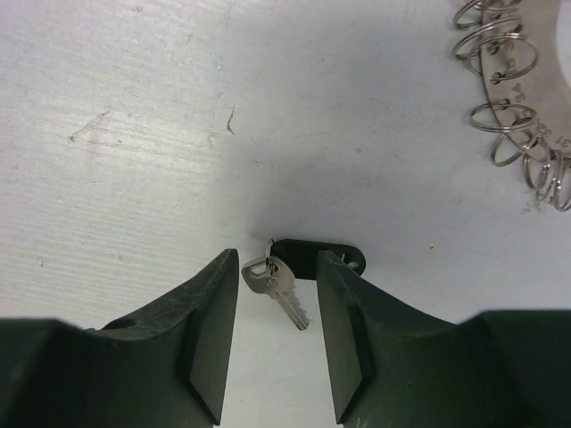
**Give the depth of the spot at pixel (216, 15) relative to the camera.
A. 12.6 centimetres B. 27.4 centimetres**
A

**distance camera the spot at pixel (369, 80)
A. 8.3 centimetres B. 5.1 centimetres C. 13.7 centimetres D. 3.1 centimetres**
C

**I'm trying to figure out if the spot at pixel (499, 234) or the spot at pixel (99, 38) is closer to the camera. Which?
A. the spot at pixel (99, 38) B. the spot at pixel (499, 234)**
A

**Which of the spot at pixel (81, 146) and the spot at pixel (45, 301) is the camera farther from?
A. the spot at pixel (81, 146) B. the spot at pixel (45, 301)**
B

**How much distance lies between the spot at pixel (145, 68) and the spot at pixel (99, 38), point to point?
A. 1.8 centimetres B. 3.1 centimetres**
A

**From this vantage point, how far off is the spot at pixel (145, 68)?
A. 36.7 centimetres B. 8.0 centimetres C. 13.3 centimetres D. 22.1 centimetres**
C

